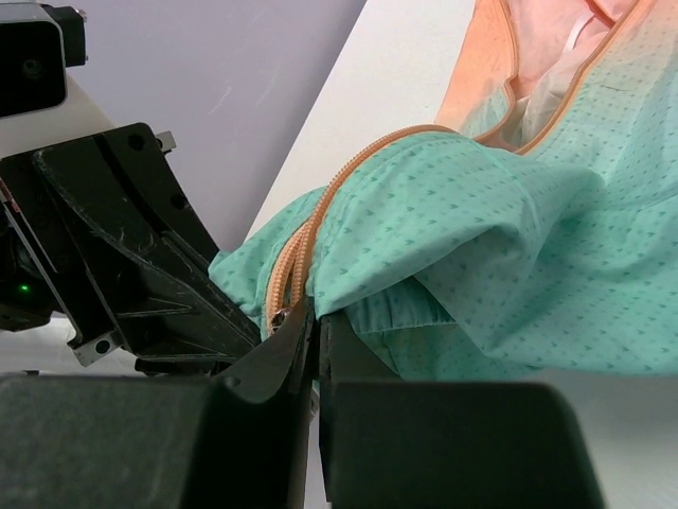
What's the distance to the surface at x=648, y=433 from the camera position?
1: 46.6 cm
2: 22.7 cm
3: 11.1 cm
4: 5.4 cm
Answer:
2
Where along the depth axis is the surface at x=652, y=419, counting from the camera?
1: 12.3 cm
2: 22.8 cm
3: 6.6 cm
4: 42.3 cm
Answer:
2
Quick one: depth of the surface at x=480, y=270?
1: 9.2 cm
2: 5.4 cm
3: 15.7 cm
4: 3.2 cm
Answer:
3
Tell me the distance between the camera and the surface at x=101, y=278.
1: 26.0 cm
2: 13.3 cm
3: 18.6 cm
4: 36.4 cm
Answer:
3
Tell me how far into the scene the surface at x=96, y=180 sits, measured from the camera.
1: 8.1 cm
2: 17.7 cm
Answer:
2
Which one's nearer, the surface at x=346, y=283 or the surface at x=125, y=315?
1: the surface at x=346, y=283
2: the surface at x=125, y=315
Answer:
1
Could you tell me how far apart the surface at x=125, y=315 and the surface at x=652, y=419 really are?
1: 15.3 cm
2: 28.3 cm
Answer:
2
